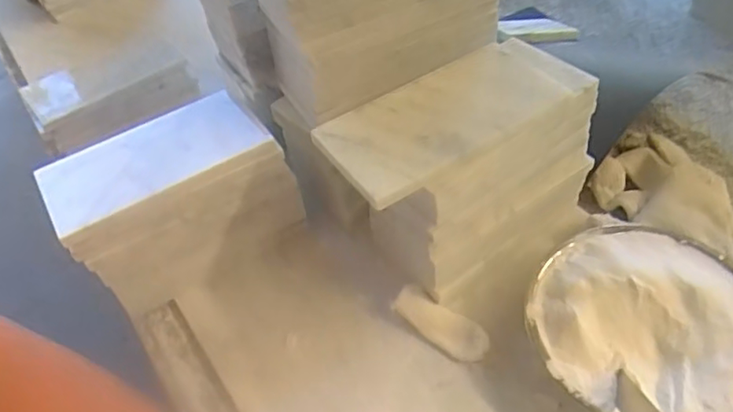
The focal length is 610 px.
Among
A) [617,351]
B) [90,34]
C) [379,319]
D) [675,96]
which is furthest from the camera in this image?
[90,34]

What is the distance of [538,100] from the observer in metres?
0.394

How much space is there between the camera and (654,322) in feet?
1.262

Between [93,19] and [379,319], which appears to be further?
[93,19]

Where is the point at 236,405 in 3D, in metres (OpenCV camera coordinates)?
(-0.088, 0.134, 0.413)

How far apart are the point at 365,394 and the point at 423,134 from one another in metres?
0.174

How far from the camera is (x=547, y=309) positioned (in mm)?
394

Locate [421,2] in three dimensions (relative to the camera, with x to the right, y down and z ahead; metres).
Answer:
(0.037, -0.138, 0.415)

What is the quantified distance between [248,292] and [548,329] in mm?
231

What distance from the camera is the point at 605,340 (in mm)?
378

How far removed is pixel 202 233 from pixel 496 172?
8.48 inches

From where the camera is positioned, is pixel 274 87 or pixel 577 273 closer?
pixel 577 273

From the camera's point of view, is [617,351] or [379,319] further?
[379,319]

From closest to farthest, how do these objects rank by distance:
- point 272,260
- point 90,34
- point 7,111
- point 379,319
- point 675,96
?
1. point 379,319
2. point 272,260
3. point 675,96
4. point 90,34
5. point 7,111

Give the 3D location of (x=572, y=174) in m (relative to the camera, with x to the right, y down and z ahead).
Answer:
(0.151, -0.023, 0.450)

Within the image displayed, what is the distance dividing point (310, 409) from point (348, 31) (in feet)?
0.812

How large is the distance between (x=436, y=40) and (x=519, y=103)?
0.090 m

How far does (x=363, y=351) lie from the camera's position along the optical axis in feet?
1.397

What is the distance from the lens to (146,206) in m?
0.407

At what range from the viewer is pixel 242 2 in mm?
453

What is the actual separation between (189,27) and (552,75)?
494 mm

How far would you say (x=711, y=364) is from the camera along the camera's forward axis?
364 millimetres

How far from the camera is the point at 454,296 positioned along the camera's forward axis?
17.65 inches
